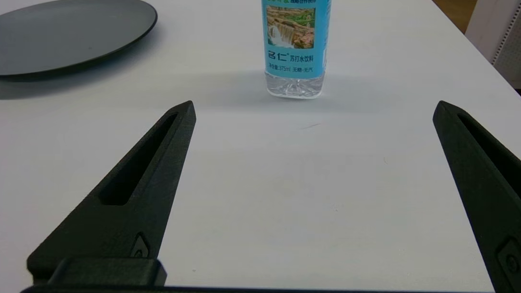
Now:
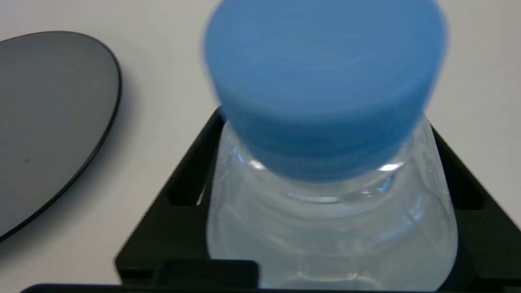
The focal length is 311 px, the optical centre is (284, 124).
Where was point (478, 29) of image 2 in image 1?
[369, 10]
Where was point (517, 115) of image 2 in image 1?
[384, 36]
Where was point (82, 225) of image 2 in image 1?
[125, 74]
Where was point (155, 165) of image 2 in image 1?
[171, 54]
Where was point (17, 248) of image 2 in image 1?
[81, 83]
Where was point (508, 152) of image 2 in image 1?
[377, 47]
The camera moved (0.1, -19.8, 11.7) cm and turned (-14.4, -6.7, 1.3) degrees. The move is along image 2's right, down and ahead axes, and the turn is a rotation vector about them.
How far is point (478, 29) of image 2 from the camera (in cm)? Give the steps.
Match in image 1: (369, 10)
Lens distortion: small
Without the rotation = (369, 10) rotated by (14.4, 6.7, -1.3) degrees = (421, -101)
Disparity in y = -101 − 29 = -130 px
Pixels from centre = -101 − 124 = -225 px
Depth = (focal length × move down − pixels from centre × move ahead) / disparity = (311 × (-19.8) − (-225) × 11.7) / (-130) = (-6157.8 − (-2632.5)) / (-130) = -3525.3 / (-130) = 27.1 cm
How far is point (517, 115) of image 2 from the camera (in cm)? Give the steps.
Match in image 1: (384, 36)
Lens distortion: small
Without the rotation = (384, 36) rotated by (14.4, 6.7, -1.3) degrees = (437, -68)
Disparity in y = -68 − 115 = -183 px
Pixels from centre = -68 − 124 = -192 px
Depth = (focal length × move down − pixels from centre × move ahead) / disparity = (311 × (-19.8) − (-192) × 11.7) / (-183) = (-6157.8 − (-2246.4)) / (-183) = -3911.4 / (-183) = 21.4 cm
